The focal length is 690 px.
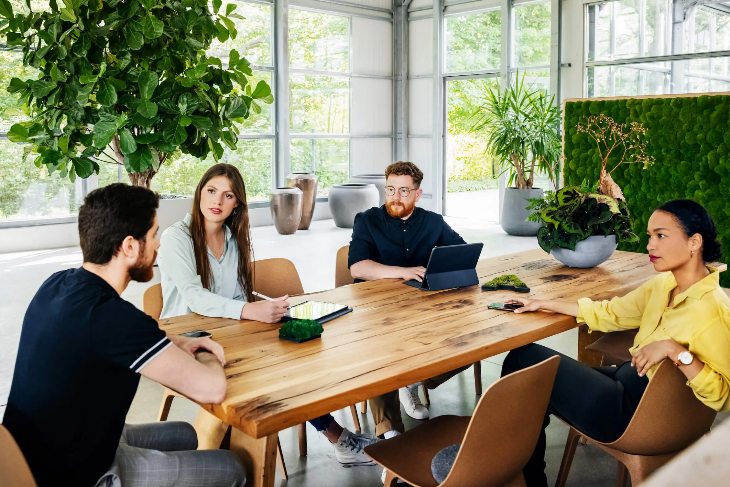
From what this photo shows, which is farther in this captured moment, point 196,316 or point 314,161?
point 314,161

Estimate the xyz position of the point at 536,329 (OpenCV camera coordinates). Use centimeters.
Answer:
(59, 30, 238)

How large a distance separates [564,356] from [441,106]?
31.8ft

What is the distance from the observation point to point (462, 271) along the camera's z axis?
304cm

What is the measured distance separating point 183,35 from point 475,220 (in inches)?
318

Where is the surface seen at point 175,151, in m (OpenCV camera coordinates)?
(-1.16, -0.57, 4.22)

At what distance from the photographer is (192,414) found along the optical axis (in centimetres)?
341

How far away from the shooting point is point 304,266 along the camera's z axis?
24.1 feet

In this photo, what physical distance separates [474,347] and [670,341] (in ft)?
1.90

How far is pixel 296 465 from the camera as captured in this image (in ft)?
9.54

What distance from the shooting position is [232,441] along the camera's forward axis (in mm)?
1962

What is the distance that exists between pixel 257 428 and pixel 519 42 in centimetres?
985

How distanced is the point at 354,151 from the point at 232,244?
9340 mm

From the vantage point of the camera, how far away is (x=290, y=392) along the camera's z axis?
1.78 metres

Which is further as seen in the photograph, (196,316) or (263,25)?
(263,25)

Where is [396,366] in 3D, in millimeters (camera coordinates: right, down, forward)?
(90, 355, 1970)

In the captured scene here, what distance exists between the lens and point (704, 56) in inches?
314

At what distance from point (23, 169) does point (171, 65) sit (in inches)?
234

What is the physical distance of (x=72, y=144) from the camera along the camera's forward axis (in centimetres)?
374

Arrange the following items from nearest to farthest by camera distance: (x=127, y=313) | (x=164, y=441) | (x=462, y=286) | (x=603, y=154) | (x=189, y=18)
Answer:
(x=127, y=313)
(x=164, y=441)
(x=462, y=286)
(x=189, y=18)
(x=603, y=154)

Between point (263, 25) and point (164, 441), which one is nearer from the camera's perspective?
point (164, 441)

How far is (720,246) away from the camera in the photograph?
223cm

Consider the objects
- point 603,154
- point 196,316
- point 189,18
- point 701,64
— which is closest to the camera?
point 196,316
